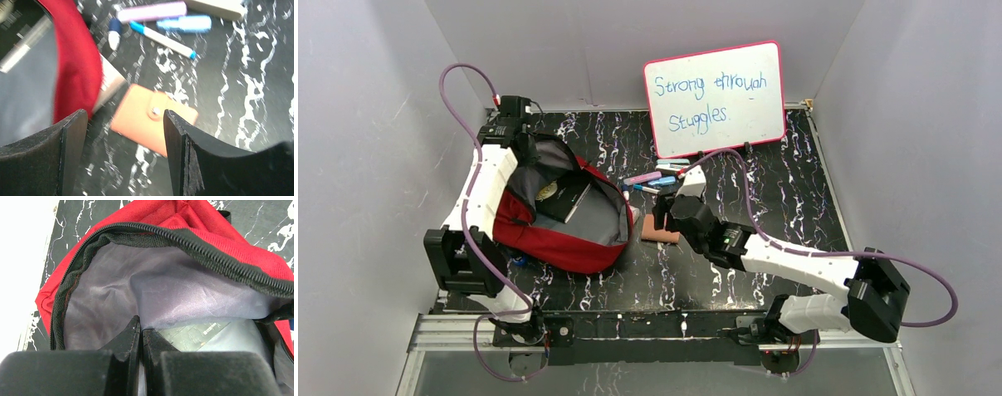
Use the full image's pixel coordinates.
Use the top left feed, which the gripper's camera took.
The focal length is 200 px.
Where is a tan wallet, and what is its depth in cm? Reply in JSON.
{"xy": [154, 116], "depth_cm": 27.7}
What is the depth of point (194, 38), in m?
0.321
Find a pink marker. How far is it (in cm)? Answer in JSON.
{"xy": [152, 11], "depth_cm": 33.3}
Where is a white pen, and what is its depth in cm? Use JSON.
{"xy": [164, 41], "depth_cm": 32.3}
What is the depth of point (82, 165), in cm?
30.6
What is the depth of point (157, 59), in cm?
32.4
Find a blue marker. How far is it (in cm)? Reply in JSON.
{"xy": [182, 23], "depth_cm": 31.8}
